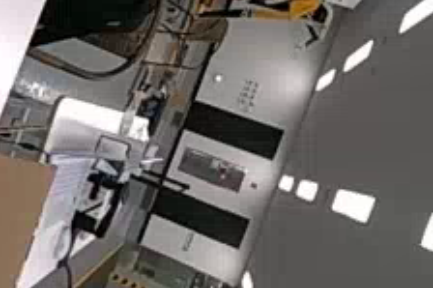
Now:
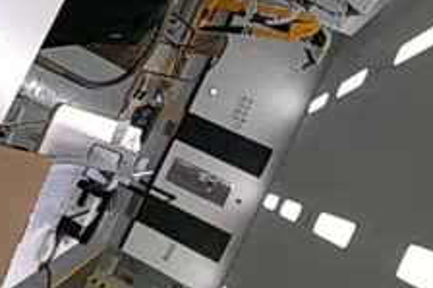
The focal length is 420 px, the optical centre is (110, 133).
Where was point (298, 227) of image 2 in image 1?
[316, 206]
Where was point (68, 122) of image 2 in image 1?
[73, 116]
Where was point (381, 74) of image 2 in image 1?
[387, 44]
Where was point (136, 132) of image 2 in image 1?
[143, 122]
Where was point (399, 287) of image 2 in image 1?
[423, 256]
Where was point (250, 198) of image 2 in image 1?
[265, 181]
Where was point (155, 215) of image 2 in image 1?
[171, 206]
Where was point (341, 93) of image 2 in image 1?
[347, 68]
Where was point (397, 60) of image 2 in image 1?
[402, 29]
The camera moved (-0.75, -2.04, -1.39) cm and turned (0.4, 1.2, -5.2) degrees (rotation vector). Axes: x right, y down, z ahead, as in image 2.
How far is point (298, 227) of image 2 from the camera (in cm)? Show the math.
In image 1: (316, 206)
Lens distortion: small
Corrected for the turn = (316, 206) rotated by (-0.4, -1.2, 5.2) degrees = (298, 226)
Parallax in y = 226 - 227 = -1 px, too small to triangulate
Estimated depth ~ 620.1 cm
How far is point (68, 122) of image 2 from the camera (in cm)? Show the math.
In image 1: (73, 116)
Lens distortion: small
Corrected for the turn = (73, 116) rotated by (-0.4, -1.2, 5.2) degrees = (66, 115)
Parallax in y = 115 - 122 = -7 px, too small to triangulate
Estimated depth ~ 114.4 cm
